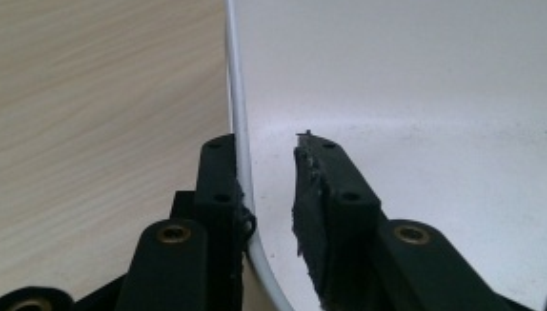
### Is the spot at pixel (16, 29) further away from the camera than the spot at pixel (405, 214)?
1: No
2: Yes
2: Yes

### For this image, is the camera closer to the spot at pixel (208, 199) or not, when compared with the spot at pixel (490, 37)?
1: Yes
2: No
1: Yes

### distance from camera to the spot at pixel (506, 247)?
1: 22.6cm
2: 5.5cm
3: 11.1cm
1: 22.6cm

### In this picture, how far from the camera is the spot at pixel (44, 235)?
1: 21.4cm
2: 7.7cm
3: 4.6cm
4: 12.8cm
1: 21.4cm

